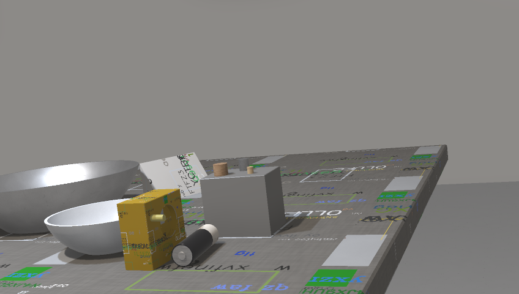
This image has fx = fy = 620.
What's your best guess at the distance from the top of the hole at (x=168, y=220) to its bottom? 0.6 centimeters
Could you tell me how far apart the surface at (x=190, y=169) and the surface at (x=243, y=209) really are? 32.3 centimeters
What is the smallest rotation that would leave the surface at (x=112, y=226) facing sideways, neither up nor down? 21°
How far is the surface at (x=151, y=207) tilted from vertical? 0°
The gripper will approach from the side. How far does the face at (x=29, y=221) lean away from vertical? 43°
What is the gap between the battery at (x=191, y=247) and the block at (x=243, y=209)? 2.5 centimeters
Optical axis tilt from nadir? 84°
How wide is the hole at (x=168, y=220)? 3.0 centimeters
